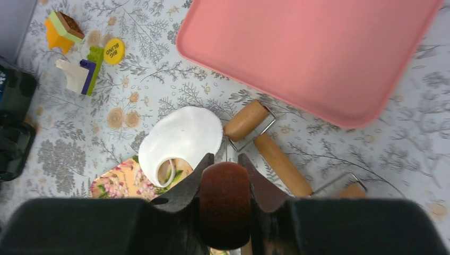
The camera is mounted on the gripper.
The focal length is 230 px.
### Relative to the camera, where is the yellow disc? Axes are x right, y down, z forward; units are inches.
-8.3, -6.1, 16.9

### Where in 3D space is the wooden rolling pin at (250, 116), relative to the camera? Use the camera axes x right, y down, z forward and give the answer in inches.
1.2, -0.7, 11.6

